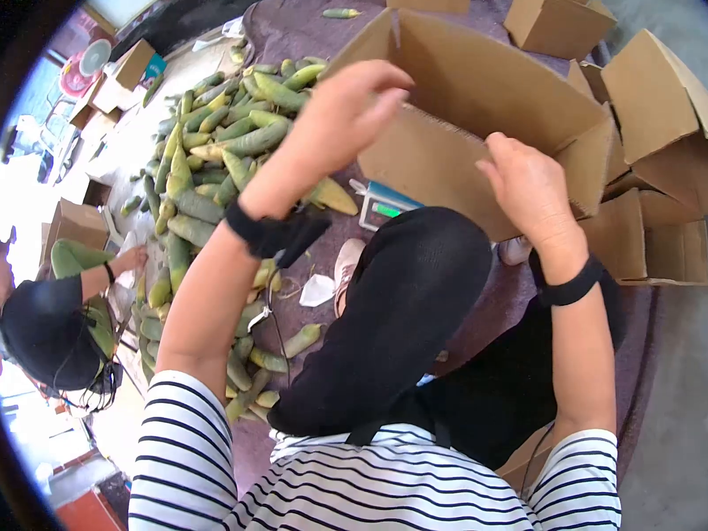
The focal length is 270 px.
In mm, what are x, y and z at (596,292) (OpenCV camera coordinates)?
(221, 23, 175)

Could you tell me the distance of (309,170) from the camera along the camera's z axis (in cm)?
19.4

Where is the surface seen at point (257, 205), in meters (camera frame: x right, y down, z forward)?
(-0.074, -0.045, 0.194)

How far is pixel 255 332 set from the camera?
2.315ft

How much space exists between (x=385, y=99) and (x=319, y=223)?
13.5cm

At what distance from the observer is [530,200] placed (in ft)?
0.65

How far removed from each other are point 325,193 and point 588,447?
69.9 centimetres

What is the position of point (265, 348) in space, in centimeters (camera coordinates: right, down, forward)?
(-24.8, 22.4, 69.7)

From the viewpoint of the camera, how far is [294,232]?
0.26 m

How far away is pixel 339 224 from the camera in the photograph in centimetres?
71.5

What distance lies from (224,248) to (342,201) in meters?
0.50

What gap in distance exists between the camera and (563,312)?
7.82 inches

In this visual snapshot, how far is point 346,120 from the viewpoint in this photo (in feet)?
0.60

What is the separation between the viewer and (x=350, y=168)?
70.1 cm

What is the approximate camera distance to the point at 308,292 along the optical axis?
71.6 cm
